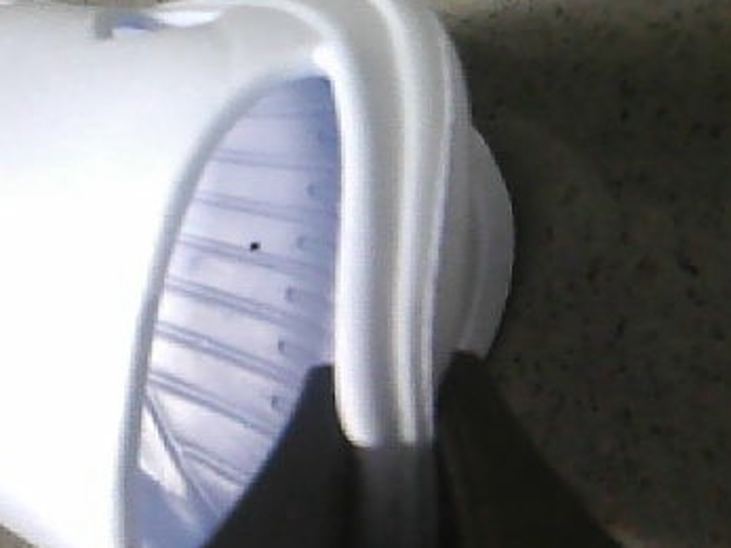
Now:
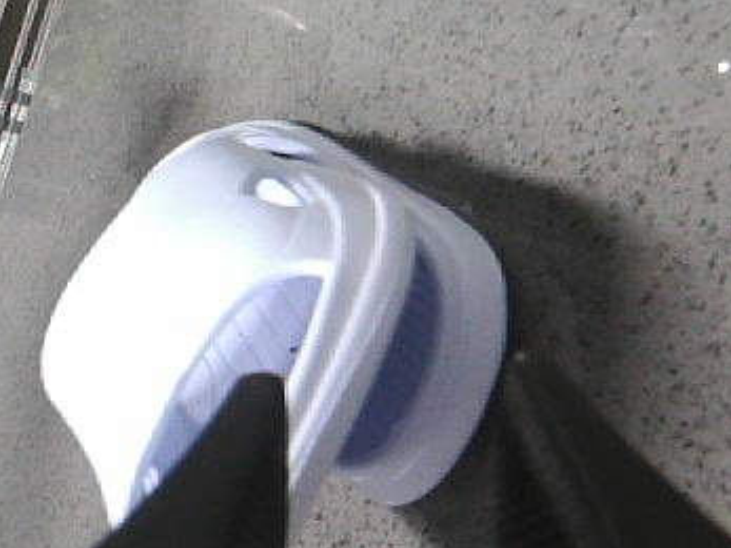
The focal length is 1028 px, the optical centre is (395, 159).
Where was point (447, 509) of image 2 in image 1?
hidden
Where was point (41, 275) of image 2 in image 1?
hidden
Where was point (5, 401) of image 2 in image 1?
out of view
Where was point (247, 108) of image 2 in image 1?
hidden
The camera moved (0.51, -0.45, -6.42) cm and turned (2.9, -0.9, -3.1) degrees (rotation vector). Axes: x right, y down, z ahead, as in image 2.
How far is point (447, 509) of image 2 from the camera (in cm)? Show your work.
Same point in image 1: hidden, so can't triangulate
Depth by eye ≈ 28.2 cm
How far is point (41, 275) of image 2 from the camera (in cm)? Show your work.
Same point in image 1: hidden, so can't triangulate
Depth by eye ≈ 68.1 cm
